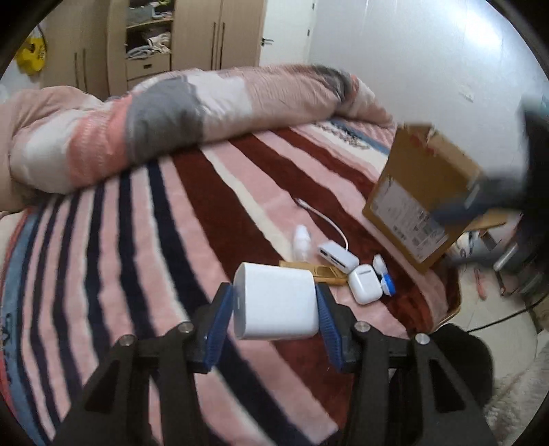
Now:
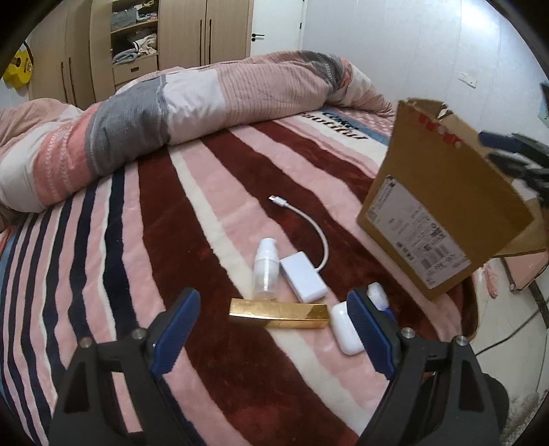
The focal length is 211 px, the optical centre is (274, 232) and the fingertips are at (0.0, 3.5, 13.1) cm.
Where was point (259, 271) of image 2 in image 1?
[298, 247]
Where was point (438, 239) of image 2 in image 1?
[424, 221]
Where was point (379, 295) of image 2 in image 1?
[382, 263]
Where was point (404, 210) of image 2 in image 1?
[399, 201]
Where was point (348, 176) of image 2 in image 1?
[356, 179]
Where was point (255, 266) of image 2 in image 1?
[294, 242]
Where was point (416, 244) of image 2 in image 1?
[408, 226]
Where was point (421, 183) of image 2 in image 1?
[411, 182]
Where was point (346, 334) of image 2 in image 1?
[360, 289]
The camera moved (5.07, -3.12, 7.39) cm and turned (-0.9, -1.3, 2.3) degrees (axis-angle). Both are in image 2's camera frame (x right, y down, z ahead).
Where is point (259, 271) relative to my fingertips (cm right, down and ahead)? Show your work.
In image 1: (298, 247)
Lens distortion: small
Corrected for the turn = (298, 247) rotated by (0.9, 1.3, -2.3) degrees = (303, 243)
Parallax in x = 303 - 259 = 44 px
Pixels from centre = 303 - 274 = 29 px
Depth = (focal length · move right - pixels from centre · move ahead) / parallax = (211 · 5.07 - 29 · 7.39) / 44 = (1069.77 - 214.31) / 44 = 855.46 / 44 = 19.4 cm
Right of the camera = (x - centre x) · depth / focal length = (259 - 274) · 19.4 / 211 = -1.4 cm
Down from the camera = (y - centre y) · depth / focal length = (271 - 232) · 19.4 / 211 = 3.6 cm
From the fingertips = (right, down, depth) - fingertips = (-1.4, 3.6, 19.4) - (0.0, 3.5, 13.1) = (-1.4, 0.1, 6.3) cm
Between the fingers? no
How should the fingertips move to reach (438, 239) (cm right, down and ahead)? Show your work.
In image 1: (424, 221)
Lens distortion: too large to triangulate
Depth by eye ≈ 16.5 cm
Right of the camera ≈ 16.6 cm
Down from the camera ≈ 0.7 cm
From the fingertips = (right, down, depth) - fingertips = (16.6, 0.7, 16.5) - (0.0, 3.5, 13.1) = (16.6, -2.8, 3.4) cm
Between the fingers? no
